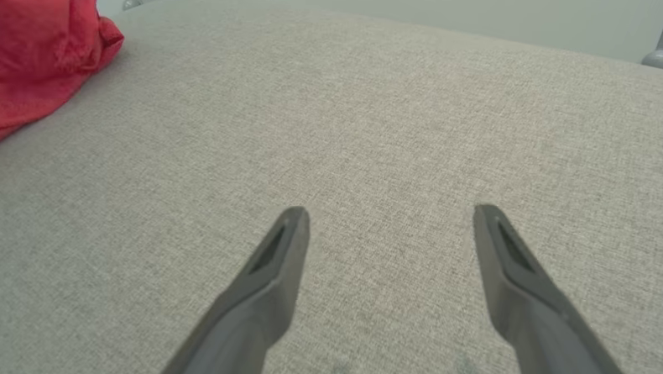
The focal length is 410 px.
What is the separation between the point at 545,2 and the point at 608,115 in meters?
0.425

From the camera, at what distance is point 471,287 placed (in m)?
0.172

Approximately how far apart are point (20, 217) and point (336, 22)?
29.9 centimetres

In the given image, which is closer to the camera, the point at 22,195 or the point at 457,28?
the point at 22,195

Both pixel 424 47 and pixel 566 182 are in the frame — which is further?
pixel 424 47

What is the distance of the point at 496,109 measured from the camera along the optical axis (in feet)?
0.842

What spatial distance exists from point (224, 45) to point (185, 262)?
242mm

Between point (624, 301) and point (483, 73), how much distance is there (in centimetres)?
19.3

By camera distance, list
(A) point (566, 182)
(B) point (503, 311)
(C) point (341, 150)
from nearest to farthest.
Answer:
(B) point (503, 311), (A) point (566, 182), (C) point (341, 150)

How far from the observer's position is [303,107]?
0.952ft

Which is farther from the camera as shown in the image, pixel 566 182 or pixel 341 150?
pixel 341 150

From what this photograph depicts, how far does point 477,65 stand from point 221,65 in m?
0.208

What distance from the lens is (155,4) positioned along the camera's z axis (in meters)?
0.550

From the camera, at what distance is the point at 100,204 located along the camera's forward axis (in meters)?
0.256

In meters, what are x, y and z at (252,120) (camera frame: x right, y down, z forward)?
(-0.053, -0.045, 0.288)

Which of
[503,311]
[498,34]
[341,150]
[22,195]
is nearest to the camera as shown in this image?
[503,311]

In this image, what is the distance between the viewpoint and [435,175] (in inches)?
8.72

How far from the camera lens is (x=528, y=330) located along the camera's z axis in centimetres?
7.3

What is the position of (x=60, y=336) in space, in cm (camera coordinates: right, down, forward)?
(-12.5, 6.9, 20.2)

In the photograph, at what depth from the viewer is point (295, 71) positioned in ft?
1.081

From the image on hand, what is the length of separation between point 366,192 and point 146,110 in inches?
7.65

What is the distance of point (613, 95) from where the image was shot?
258mm

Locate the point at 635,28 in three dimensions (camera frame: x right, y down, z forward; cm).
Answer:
(41.9, -21.8, 52.1)
